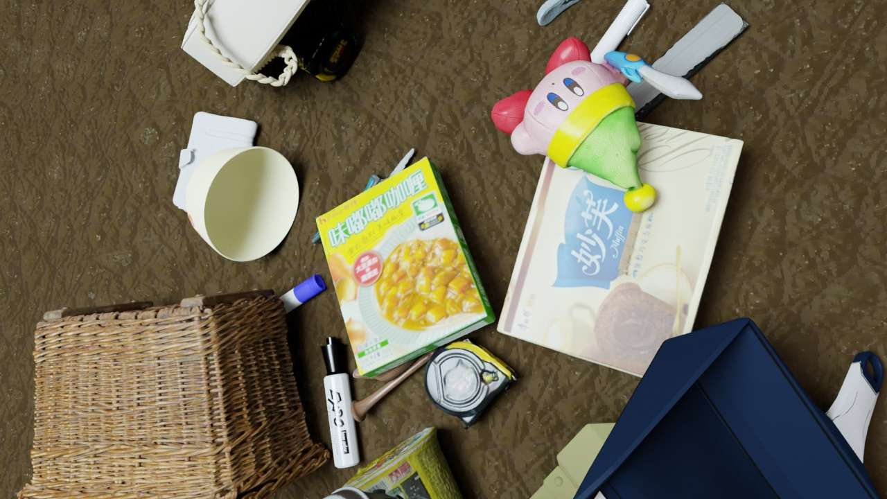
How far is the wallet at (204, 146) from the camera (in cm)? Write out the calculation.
Endpoints: (221, 115), (185, 210)
Physical size ≈ 11.4 cm
Size in pixels = √((221 − 185)² + (210 − 115)²) = 102 px
Focal length ≈ 640 px
Depth = focal length × physical size / size in pixels = 640 × 11.4 / 102 = 71.5 cm
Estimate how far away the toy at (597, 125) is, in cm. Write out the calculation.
Endpoints: (492, 110), (656, 192)
Physical size ≈ 14.7 cm
Size in pixels = √((656 − 492)² + (192 − 110)²) = 183 px
Depth = focal length × physical size / size in pixels = 640 × 14.7 / 183 = 51.4 cm
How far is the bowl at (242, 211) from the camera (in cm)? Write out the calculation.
Endpoints: (242, 147), (242, 261)
Physical size ≈ 11.8 cm
Size in pixels = 261 − 147 = 114 px
Depth = focal length × physical size / size in pixels = 640 × 11.8 / 114 = 66.2 cm
